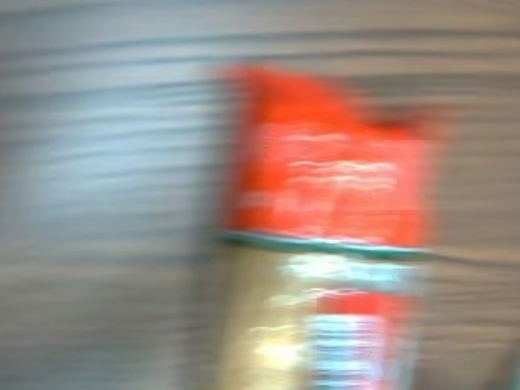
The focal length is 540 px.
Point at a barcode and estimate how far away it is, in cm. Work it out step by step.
Location: (347, 334)
Edges: (314, 359), (382, 359)
Size in the image = 382 - 314 = 68 px
Actual size ≈ 2.7 cm
Depth = focal length × actual size / size in the image = 540 × 2.7 / 68 = 21.4 cm
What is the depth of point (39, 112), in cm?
18.9
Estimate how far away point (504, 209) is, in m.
0.280
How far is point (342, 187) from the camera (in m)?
0.199
